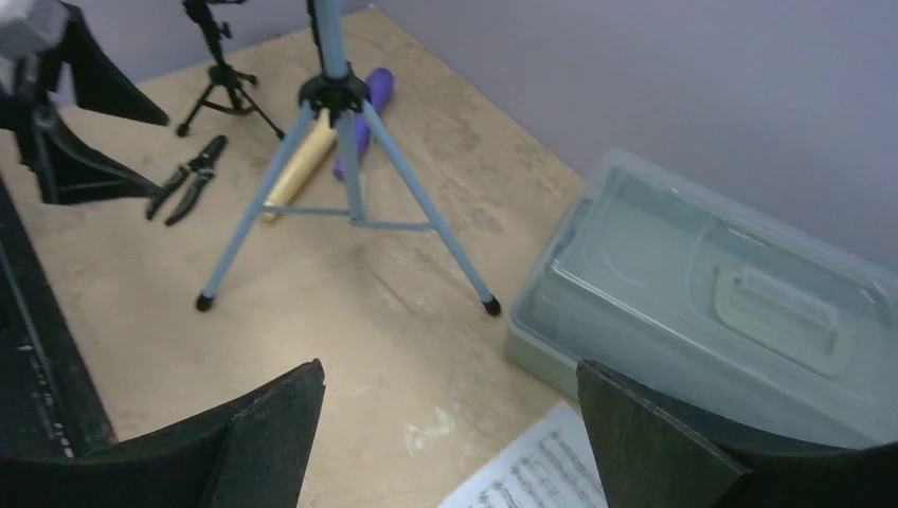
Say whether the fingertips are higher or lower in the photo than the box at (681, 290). Lower
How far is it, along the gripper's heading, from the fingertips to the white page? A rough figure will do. About 0.13 m
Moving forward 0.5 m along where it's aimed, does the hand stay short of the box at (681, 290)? No
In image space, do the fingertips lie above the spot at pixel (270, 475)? Yes
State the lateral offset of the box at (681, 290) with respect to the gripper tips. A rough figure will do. 0.20 m to the right
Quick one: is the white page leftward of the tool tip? No
